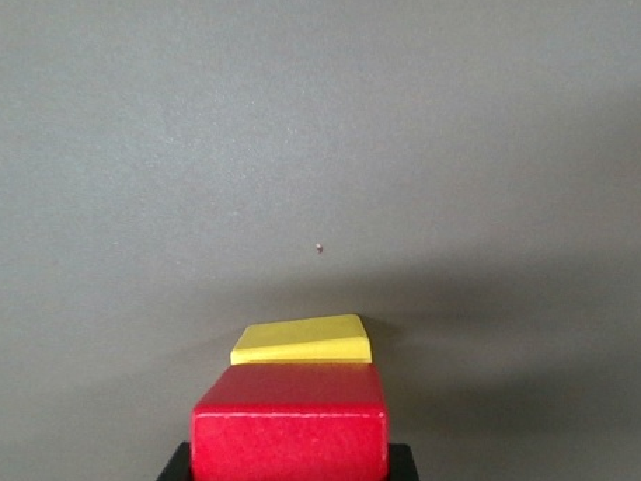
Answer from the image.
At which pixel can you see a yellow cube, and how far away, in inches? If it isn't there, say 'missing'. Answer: (302, 340), 7.9 inches
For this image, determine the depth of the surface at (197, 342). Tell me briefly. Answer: Around 9.3 inches.
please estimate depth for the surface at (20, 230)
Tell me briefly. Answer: Close to 9.1 inches.
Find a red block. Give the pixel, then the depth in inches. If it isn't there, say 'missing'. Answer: (291, 476), 5.4 inches
